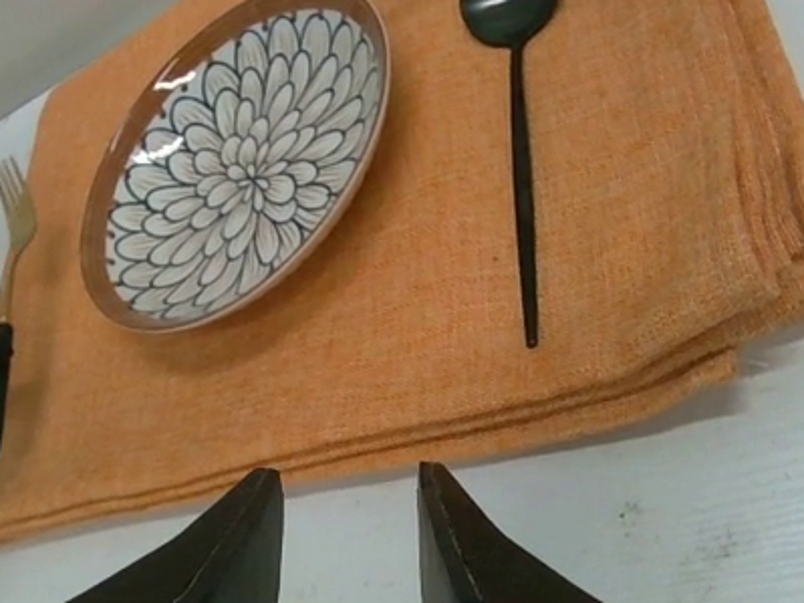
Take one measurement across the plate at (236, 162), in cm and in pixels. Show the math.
Actual size ≈ 20.0 cm
Opposite edges: (107, 316), (368, 3)
Apparent size = √((368 - 107)² + (316 - 3)²) = 408 px
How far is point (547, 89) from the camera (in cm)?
34.0
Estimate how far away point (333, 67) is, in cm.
41.3
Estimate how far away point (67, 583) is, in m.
0.409
